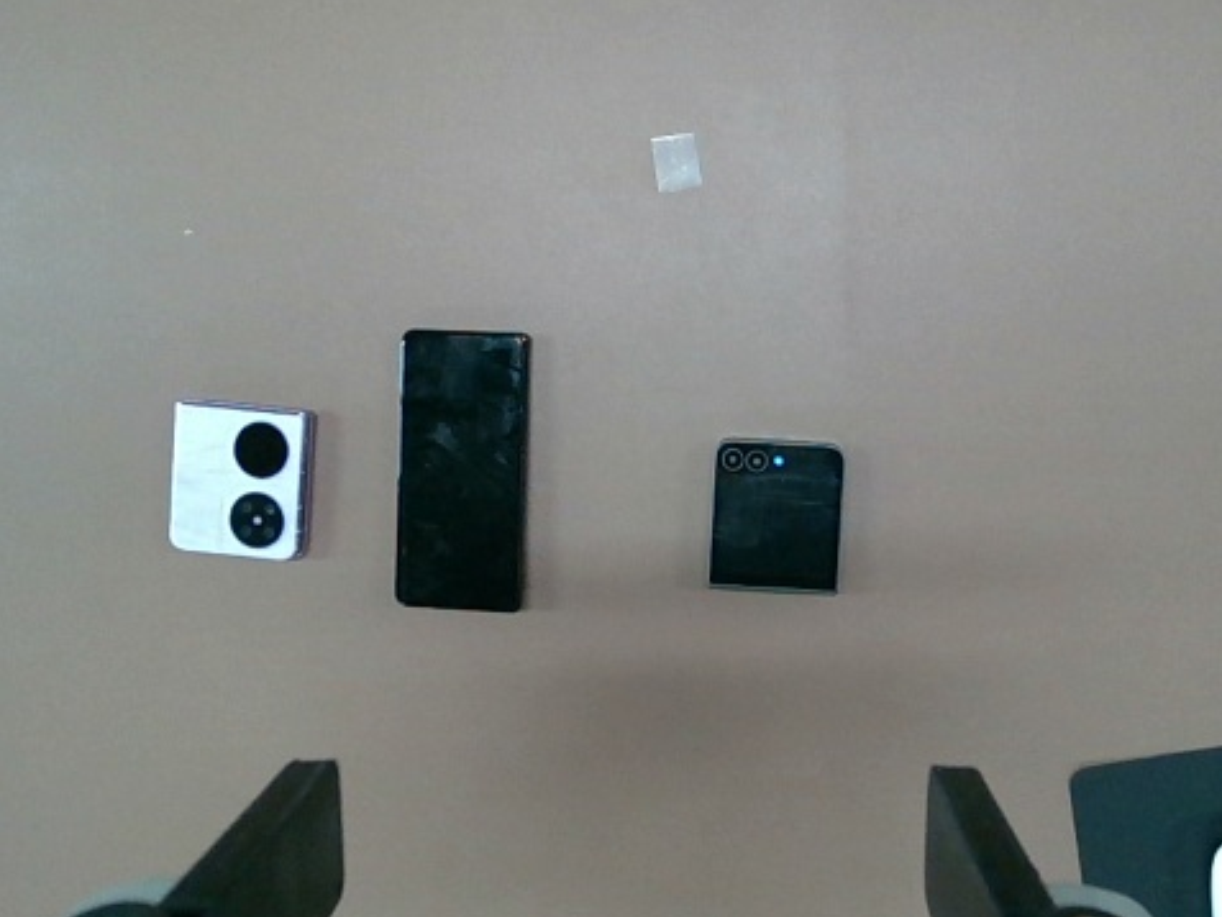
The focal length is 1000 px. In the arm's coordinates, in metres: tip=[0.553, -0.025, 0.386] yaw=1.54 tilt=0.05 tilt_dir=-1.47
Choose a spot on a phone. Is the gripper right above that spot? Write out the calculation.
Phone: at (467, 382)
Where the gripper would land: (718, 458)
Error right in the picture ~ -0.138 m
Error up in the picture ~ 0.045 m
Picture right, in the arm's axes = (cos(yaw), sin(yaw)) = (cos(1.54), sin(1.54)) = (0.031, 1.000)
Picture up, in the arm's axes = (-sin(yaw), cos(yaw)) = (-1.000, 0.031)
Move = error right * picture right + error up * picture up = -0.138 * (0.031, 1.000) + 0.045 * (-1.000, 0.031) = (-0.049, -0.137) m
Goal = tip + move = (0.553, -0.025) + (-0.049, -0.137) = (0.504, -0.162) m
Distance to move = sqrt((-0.049)**2 + (-0.137)**2) = 0.145 m
Lined up (within 0.02 m)? 0.145 >= 0.02, so no
